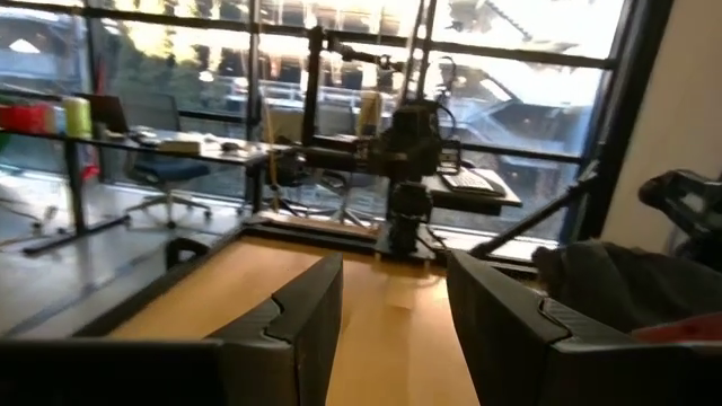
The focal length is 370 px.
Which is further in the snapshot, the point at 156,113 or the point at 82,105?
the point at 156,113

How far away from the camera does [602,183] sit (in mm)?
695

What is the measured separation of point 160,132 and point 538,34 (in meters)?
3.193

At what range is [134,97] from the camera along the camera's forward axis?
3160 mm

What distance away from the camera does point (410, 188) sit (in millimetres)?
746

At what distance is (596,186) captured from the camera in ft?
2.298

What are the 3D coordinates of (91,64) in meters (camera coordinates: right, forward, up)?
(-2.559, 3.396, 1.335)

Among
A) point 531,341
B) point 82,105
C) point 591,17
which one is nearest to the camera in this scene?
point 531,341

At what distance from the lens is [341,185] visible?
3156mm

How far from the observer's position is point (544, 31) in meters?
3.168

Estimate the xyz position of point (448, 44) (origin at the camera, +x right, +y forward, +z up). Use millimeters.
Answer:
(759, 3288, 1468)

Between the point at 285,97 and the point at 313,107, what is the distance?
2.327 meters

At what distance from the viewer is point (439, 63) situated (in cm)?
334.4

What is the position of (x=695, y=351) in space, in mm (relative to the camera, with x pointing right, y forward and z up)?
(32, 35, -14)

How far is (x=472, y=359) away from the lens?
88mm

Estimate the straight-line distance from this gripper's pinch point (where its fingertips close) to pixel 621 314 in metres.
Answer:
0.425

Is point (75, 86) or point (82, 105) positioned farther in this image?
point (75, 86)

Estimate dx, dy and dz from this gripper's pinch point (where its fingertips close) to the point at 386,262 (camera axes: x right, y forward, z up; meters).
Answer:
(0.037, 0.677, -0.100)

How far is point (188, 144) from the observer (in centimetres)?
216.3

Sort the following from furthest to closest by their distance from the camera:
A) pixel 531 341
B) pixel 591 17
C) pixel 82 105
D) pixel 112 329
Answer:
pixel 591 17 → pixel 82 105 → pixel 112 329 → pixel 531 341

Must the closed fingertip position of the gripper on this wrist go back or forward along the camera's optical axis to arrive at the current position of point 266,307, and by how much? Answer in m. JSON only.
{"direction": "back", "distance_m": 0.039}

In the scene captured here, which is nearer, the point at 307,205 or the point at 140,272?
the point at 140,272

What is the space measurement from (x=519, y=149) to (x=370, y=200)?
1.542m

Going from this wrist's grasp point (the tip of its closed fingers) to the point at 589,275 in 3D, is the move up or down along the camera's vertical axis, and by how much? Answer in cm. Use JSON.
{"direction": "down", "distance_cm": 6.4}

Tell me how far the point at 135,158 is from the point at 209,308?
324.0 cm

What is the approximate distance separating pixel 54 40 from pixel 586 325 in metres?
4.635

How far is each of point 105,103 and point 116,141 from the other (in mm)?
376
